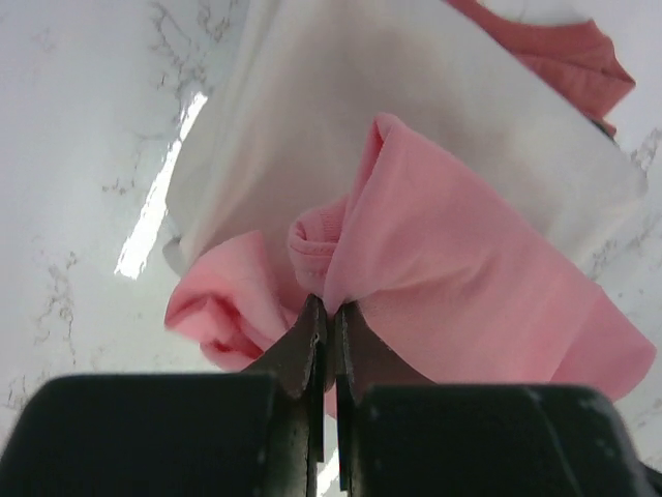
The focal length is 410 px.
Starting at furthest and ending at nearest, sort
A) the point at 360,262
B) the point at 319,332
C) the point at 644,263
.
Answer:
the point at 644,263 → the point at 360,262 → the point at 319,332

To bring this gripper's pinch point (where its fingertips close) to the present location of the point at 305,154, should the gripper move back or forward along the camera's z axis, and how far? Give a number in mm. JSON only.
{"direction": "forward", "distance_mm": 93}

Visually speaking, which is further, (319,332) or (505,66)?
(505,66)

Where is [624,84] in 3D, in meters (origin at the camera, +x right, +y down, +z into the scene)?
(0.202, -0.116, 0.282)

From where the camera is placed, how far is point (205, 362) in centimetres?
31.3

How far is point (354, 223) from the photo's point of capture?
0.140m

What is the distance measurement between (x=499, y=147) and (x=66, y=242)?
274 millimetres

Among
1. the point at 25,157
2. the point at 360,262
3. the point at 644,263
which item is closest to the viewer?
the point at 360,262

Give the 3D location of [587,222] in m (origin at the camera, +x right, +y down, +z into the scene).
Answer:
(0.159, -0.018, 0.255)

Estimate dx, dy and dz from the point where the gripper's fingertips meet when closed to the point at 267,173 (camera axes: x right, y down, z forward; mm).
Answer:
(-40, -65, 94)

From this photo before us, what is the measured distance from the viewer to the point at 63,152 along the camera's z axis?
0.795 ft

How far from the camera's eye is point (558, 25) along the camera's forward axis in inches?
10.61

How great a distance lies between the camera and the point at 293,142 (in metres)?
0.238

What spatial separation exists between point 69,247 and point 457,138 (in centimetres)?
25.3

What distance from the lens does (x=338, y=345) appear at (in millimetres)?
93

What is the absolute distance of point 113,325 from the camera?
11.37 inches

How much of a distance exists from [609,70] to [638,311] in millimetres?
230

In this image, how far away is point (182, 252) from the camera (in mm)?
272

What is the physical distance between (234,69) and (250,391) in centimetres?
23.8

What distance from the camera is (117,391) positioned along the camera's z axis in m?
0.033

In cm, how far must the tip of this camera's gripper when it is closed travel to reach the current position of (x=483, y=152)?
13.4

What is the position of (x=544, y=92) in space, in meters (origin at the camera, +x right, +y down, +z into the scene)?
(0.114, -0.087, 0.221)

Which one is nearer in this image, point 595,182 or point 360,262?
point 360,262

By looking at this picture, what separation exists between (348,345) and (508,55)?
0.646 feet

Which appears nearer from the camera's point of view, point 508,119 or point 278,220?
point 508,119

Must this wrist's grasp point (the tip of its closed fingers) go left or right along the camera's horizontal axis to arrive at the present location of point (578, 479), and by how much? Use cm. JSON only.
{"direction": "right", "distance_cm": 1.9}

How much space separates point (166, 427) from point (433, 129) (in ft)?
0.717
